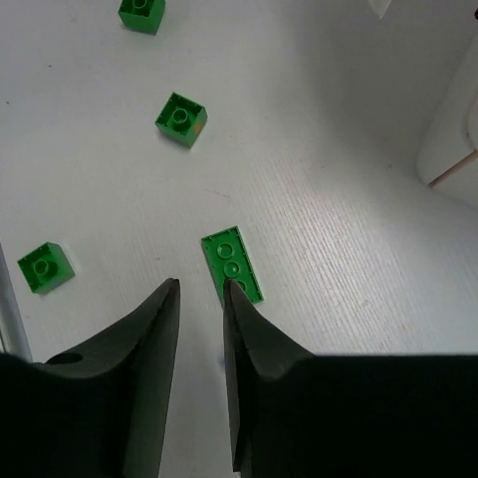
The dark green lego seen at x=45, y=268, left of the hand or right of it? Left
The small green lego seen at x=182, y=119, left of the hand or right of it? Left
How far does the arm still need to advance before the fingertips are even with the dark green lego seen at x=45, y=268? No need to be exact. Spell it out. Eleven centimetres
